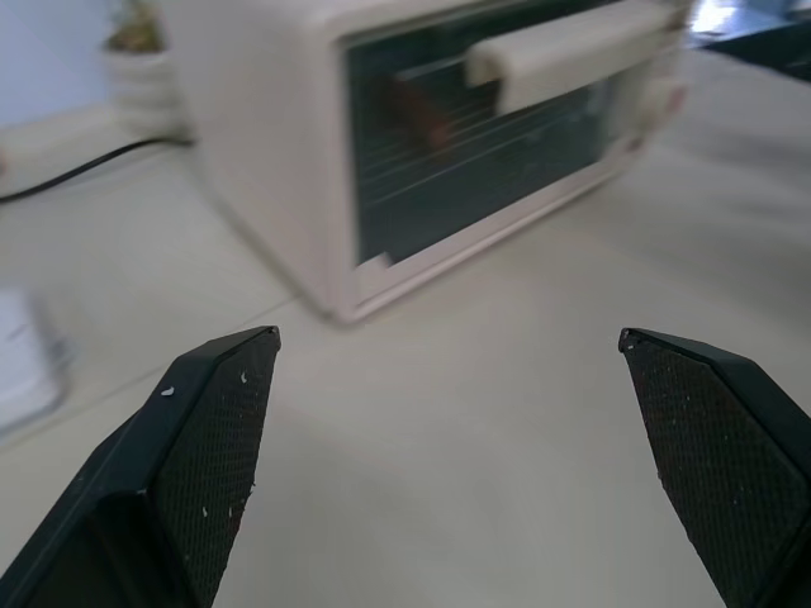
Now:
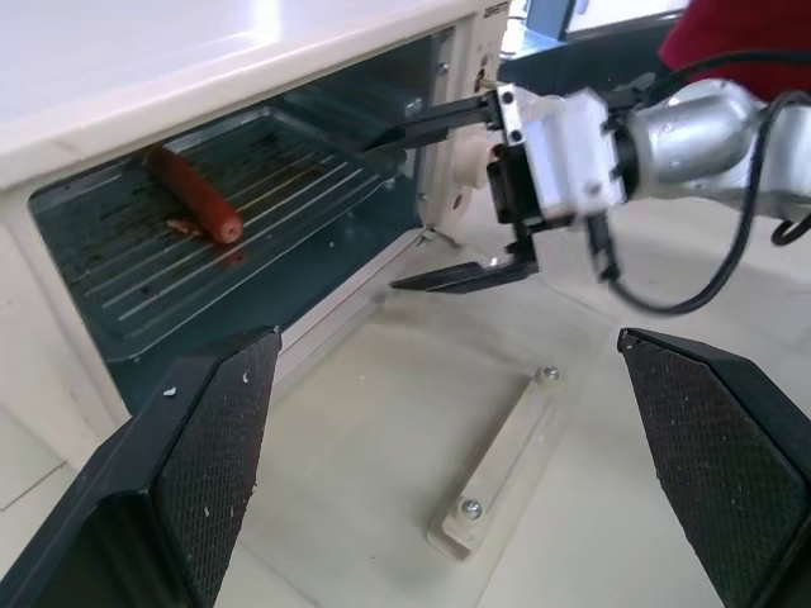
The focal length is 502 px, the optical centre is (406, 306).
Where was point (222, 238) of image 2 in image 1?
[430, 144]
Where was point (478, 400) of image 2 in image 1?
[635, 315]
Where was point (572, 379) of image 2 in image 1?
[737, 315]
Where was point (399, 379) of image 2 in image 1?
[563, 286]
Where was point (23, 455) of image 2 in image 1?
[266, 286]
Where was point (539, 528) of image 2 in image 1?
hidden
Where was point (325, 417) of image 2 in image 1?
[492, 302]
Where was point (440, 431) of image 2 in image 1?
[594, 331]
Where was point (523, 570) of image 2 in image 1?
hidden
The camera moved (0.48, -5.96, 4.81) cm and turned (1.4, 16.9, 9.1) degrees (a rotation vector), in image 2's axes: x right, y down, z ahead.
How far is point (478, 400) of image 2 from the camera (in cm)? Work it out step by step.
Match in image 1: (635, 315)
Lens distortion: small
Corrected for the turn = (635, 315) rotated by (-1.4, -16.9, -9.1) degrees = (473, 304)
Parallax in y = 304 - 400 = -96 px
Pixels from centre = 304 - 306 = -2 px
Depth = (focal length * move down - pixels from centre * move ahead) / parallax = (502 * (-5.96) - (-2) * 4.81) / (-96) = (-2991.92 - (-9.62)) / (-96) = -2982.3 / (-96) = 31.1 cm
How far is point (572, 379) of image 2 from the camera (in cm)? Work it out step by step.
Match in image 1: (737, 315)
Lens distortion: small
Corrected for the turn = (737, 315) rotated by (-1.4, -16.9, -9.1) degrees = (554, 290)
Parallax in y = 290 - 379 = -89 px
Pixels from centre = 290 - 306 = -16 px
Depth = (focal length * move down - pixels from centre * move ahead) / parallax = (502 * (-5.96) - (-16) * 4.81) / (-89) = (-2991.92 - (-76.96)) / (-89) = -2914.96 / (-89) = 32.8 cm
